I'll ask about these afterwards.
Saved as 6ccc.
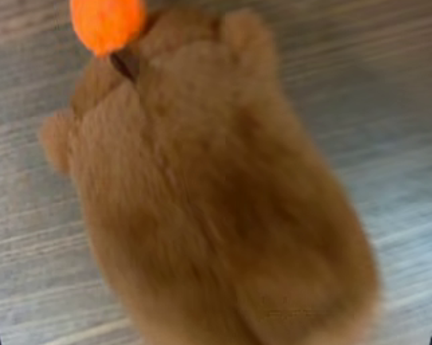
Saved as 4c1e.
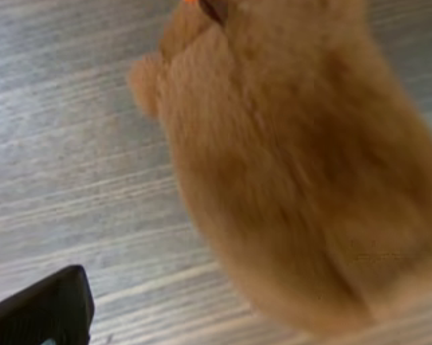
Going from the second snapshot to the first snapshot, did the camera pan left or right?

right

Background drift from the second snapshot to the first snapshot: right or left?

left

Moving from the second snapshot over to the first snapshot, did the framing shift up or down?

up

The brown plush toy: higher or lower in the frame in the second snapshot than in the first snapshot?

higher

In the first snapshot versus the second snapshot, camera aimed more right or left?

right

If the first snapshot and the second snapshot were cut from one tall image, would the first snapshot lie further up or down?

up

